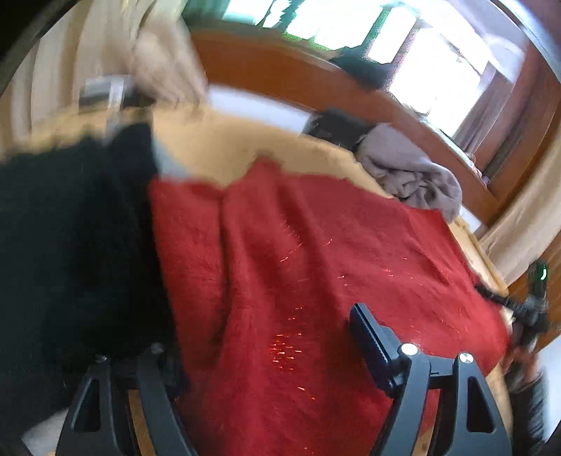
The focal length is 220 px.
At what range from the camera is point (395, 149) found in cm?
36.8

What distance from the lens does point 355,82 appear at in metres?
0.31

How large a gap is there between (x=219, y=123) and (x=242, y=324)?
333mm

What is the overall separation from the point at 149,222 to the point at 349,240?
156 millimetres

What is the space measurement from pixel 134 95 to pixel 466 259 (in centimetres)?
64.1

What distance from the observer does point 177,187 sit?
10.7cm

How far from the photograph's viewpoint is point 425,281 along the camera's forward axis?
0.18m

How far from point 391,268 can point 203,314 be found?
0.544 feet

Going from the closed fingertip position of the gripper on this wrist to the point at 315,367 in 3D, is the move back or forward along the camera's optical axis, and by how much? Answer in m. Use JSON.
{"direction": "back", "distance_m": 0.033}

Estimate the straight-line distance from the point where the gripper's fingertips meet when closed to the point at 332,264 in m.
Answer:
0.05

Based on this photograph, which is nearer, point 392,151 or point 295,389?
point 295,389

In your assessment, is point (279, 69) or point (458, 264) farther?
point (279, 69)

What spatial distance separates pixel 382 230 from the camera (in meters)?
0.23

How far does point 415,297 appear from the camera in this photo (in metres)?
0.16

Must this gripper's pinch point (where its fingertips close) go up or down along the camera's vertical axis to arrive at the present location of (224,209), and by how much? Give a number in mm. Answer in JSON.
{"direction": "up", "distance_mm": 57}

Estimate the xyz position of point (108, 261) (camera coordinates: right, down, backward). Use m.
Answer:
(-0.074, 0.007, -0.069)

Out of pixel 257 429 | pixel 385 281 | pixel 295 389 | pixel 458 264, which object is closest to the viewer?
pixel 257 429

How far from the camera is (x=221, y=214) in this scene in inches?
4.87

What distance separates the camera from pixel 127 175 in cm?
9.3

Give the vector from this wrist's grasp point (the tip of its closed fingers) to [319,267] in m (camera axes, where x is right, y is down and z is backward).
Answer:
(0.024, -0.021, -0.008)

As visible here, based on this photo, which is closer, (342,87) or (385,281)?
(385,281)

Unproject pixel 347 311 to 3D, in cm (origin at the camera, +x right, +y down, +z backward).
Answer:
(3.9, 3.9, -12.2)

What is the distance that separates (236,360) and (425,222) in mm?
344

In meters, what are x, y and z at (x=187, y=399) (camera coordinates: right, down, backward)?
(-0.039, 0.064, -0.066)

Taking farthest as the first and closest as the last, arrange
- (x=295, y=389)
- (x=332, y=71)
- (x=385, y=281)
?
1. (x=332, y=71)
2. (x=385, y=281)
3. (x=295, y=389)

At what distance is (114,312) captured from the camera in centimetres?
6.6
